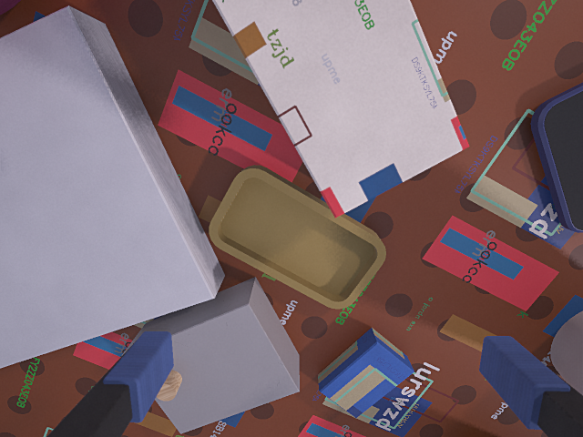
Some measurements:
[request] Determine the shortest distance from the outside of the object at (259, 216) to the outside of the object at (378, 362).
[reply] 3 centimetres
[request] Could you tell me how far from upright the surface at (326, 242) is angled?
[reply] 90°
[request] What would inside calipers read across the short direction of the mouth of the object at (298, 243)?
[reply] 4 centimetres
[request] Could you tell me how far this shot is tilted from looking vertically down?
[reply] 17°
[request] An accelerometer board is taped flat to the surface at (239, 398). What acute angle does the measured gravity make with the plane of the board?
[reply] 90°
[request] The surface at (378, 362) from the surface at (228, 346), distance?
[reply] 9 centimetres
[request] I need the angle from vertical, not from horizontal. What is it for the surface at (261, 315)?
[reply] 1°
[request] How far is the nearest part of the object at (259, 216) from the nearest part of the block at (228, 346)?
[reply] 1 centimetre
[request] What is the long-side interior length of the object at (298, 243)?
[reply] 8 centimetres
